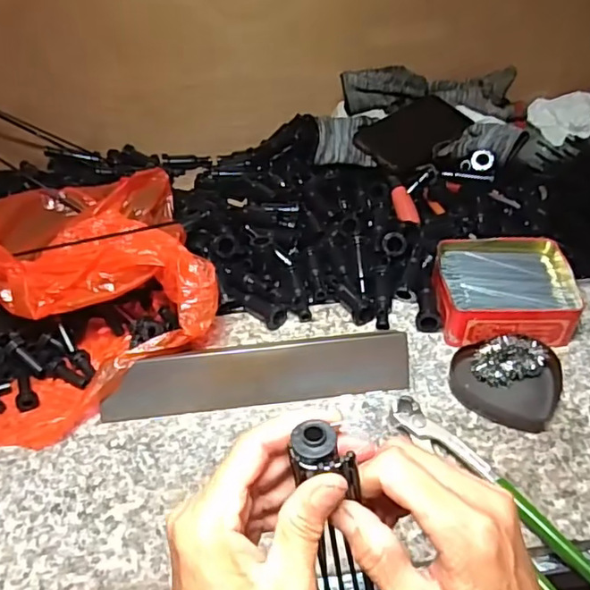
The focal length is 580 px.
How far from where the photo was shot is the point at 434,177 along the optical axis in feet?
2.199

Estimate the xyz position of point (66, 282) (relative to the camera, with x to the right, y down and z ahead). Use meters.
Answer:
(-0.199, -0.011, 0.510)

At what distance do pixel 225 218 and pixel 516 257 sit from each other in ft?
1.037

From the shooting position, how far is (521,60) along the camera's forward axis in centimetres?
80.5

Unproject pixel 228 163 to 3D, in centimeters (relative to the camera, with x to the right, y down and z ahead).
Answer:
(-8.9, -17.7, 78.3)

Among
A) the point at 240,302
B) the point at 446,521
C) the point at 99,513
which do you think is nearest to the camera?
the point at 446,521

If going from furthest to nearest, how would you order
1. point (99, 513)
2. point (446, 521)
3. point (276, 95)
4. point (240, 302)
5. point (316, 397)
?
point (276, 95) → point (240, 302) → point (316, 397) → point (99, 513) → point (446, 521)

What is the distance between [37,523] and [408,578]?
1.043 ft

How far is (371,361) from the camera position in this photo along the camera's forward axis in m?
0.517

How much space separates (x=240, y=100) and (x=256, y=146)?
0.064 m

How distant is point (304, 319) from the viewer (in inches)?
22.43

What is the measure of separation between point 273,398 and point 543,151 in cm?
49.4

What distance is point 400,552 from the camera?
24.1cm

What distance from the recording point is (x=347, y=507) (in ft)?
0.805

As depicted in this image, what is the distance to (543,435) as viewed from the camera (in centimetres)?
47.8

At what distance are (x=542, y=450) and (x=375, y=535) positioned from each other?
0.933 feet

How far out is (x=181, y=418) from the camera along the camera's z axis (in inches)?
19.65

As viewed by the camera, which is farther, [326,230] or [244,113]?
[244,113]

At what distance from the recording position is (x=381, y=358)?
1.697ft

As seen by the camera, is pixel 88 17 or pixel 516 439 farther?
pixel 88 17

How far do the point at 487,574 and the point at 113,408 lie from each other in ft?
1.175

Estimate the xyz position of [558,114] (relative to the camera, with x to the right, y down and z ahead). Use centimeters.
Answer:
(34.4, -23.5, 76.0)
